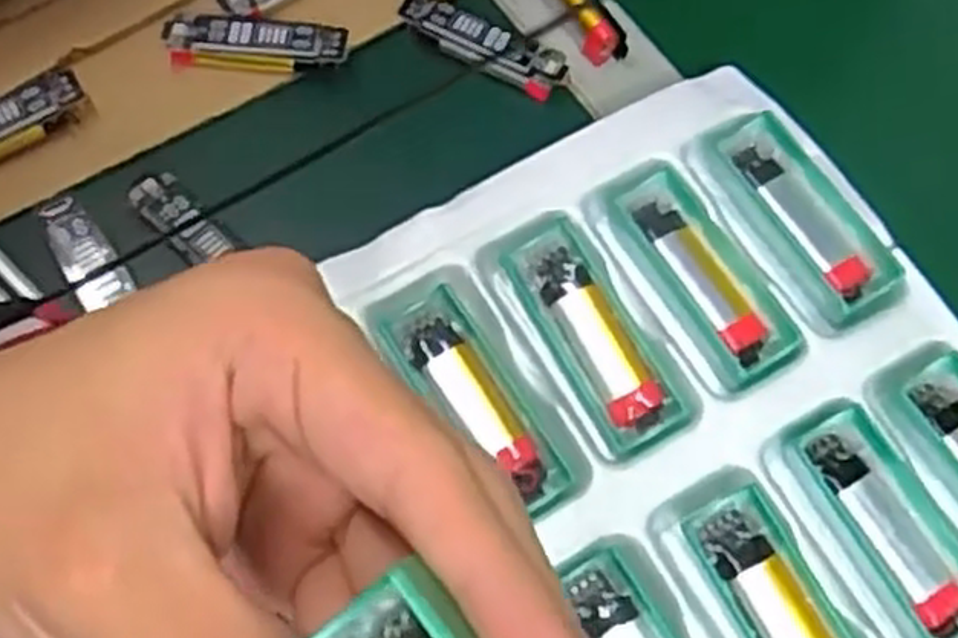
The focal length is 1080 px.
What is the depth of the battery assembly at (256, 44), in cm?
42.3
